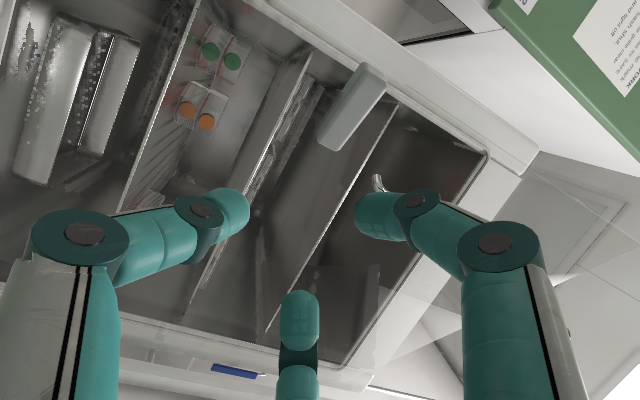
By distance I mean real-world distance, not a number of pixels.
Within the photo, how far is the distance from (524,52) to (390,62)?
0.351 m

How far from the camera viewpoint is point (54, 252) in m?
0.063

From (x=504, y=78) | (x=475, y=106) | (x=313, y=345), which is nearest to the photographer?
(x=313, y=345)

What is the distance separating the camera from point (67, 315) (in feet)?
0.180

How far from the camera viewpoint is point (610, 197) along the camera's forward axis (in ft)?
3.912

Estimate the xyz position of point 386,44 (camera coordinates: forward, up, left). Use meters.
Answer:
(0.433, 0.215, -0.092)

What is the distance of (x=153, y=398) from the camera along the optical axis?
19.14 inches

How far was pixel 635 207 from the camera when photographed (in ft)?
3.668

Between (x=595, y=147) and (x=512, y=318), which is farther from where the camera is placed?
(x=595, y=147)

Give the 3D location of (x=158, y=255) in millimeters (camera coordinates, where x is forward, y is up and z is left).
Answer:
(84, -15, 44)

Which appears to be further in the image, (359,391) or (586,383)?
(586,383)

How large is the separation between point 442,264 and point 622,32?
0.830m

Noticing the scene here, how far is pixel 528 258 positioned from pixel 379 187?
0.189 meters

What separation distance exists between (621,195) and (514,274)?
5.073 feet

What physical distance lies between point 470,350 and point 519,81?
87.0 cm

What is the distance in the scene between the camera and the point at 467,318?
0.067 meters

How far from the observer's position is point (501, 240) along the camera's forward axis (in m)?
0.076

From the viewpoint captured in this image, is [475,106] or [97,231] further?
[475,106]

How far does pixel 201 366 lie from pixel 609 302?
4.394 ft

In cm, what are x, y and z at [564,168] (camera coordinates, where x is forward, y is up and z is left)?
(139.7, 14.1, -109.2)

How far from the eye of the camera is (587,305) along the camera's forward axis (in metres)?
1.128

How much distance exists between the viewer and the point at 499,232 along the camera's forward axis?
7.9 cm

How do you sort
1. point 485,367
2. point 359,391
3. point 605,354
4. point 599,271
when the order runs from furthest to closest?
point 599,271 > point 605,354 > point 359,391 > point 485,367
